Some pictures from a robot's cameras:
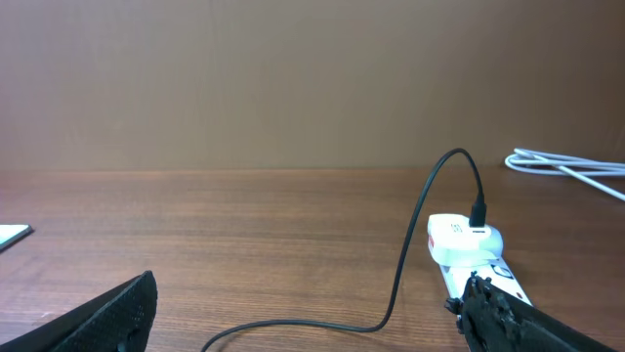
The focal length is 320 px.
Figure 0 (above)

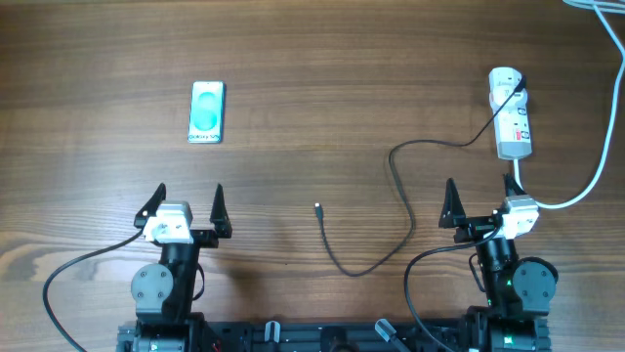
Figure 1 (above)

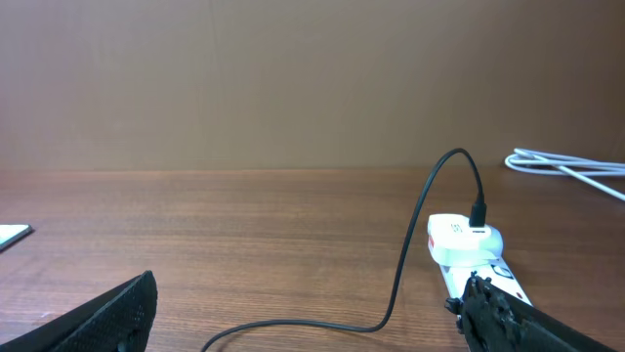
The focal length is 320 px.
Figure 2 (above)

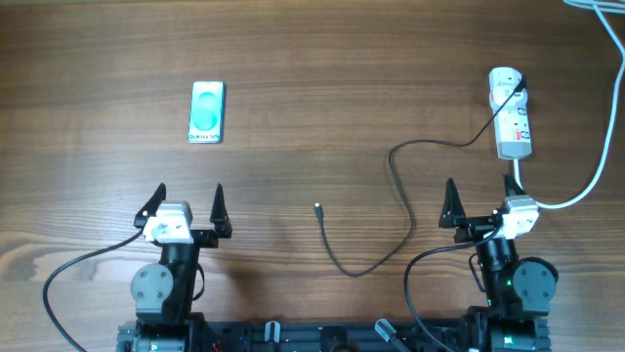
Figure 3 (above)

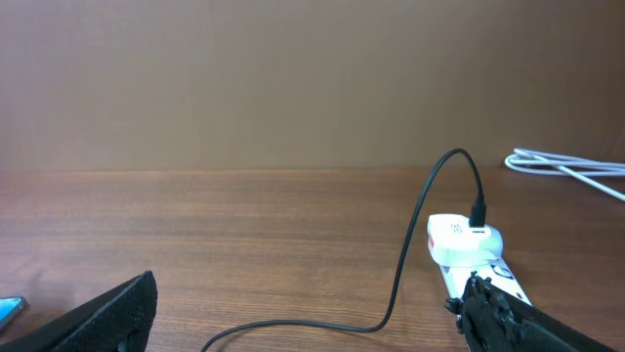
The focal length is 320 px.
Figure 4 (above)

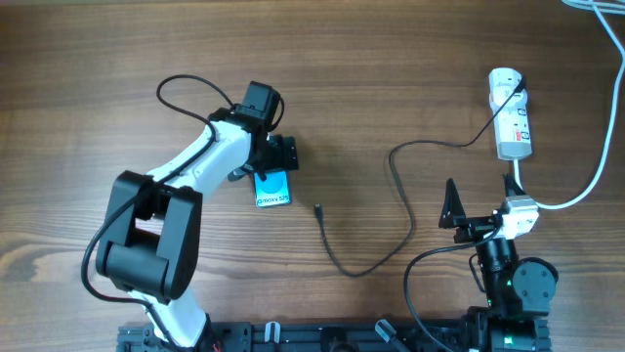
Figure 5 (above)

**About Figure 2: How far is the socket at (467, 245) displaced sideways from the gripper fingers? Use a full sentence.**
Laterally, the socket at (467, 245) lies away from the gripper tips by 16 cm right.

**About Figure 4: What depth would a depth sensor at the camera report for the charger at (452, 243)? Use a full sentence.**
Seen from the camera, the charger at (452, 243) lies at a depth of 32 cm.

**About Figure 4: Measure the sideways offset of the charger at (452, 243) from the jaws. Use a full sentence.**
The TCP must translate sideways to align with the charger at (452, 243), by 15 cm right.

